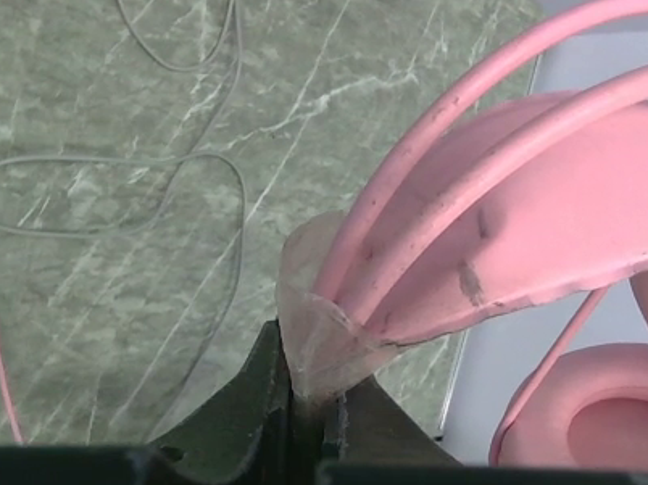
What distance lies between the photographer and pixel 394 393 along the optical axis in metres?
0.794

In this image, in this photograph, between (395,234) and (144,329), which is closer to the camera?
(395,234)

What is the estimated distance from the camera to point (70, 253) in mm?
475

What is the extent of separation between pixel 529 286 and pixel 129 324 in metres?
0.468

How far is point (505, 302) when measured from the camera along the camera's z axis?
0.095m

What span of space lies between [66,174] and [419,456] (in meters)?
0.443

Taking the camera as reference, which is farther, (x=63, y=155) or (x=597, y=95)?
(x=63, y=155)

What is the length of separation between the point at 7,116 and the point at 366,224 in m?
0.400

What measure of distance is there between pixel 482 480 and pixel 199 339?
1.826 ft

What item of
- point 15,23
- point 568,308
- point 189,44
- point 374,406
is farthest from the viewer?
point 568,308

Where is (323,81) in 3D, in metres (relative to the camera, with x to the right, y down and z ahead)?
(0.000, -0.157, 0.621)

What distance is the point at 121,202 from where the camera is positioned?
19.55 inches

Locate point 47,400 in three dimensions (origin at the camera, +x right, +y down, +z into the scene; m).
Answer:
(-0.210, 0.120, 0.481)

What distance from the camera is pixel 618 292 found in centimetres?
81.9

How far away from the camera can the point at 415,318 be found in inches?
3.85

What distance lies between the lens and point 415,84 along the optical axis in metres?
0.721

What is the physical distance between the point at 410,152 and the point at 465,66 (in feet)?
2.367

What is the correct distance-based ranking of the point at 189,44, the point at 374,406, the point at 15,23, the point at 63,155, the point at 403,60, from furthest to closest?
1. the point at 403,60
2. the point at 189,44
3. the point at 63,155
4. the point at 15,23
5. the point at 374,406

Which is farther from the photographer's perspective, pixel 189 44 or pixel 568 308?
pixel 568 308

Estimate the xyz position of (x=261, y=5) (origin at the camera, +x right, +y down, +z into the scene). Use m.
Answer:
(-0.053, -0.205, 0.556)

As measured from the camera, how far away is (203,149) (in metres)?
0.541

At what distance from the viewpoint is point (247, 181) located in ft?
1.897

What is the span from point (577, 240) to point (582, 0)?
0.856 m
